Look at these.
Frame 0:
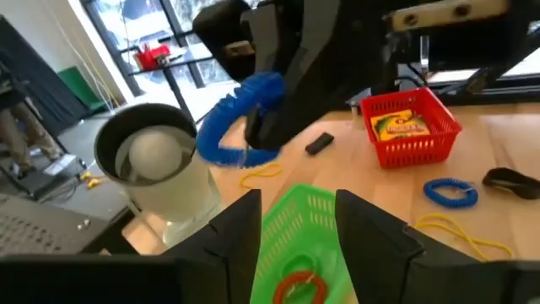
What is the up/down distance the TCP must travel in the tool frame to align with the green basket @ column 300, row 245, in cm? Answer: down by 16.2 centimetres
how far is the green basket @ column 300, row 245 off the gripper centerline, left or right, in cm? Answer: right by 2.4 centimetres
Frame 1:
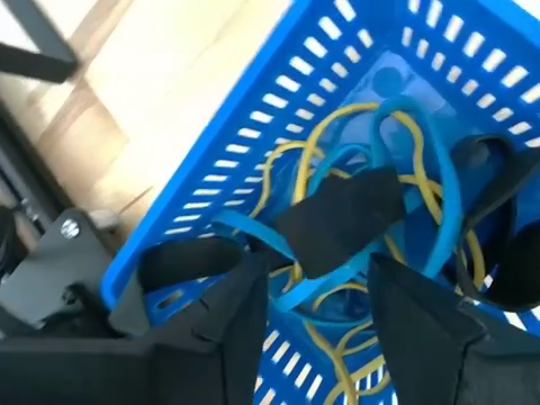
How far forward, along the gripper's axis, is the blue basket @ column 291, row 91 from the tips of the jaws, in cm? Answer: roughly 3.3 centimetres
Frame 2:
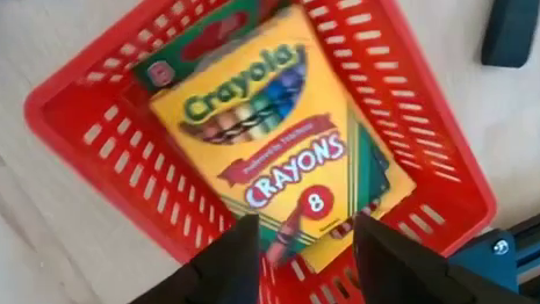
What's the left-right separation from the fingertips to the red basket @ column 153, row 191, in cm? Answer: left by 5.5 centimetres
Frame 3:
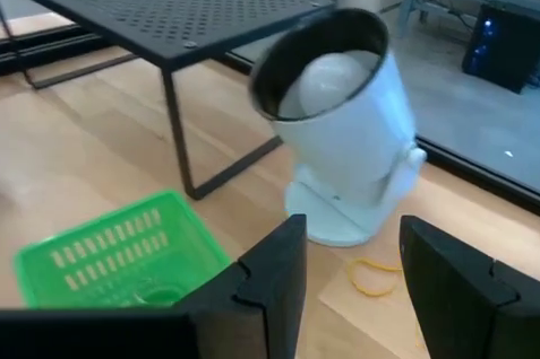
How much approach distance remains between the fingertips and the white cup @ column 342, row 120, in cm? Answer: roughly 13.7 centimetres
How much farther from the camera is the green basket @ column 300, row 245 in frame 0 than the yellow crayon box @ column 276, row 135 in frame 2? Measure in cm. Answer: 17.0 centimetres
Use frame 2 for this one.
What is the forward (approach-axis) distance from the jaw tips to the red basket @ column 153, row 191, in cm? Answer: roughly 2.9 centimetres
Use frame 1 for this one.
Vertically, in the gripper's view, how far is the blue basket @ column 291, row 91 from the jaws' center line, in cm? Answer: up by 5.0 centimetres
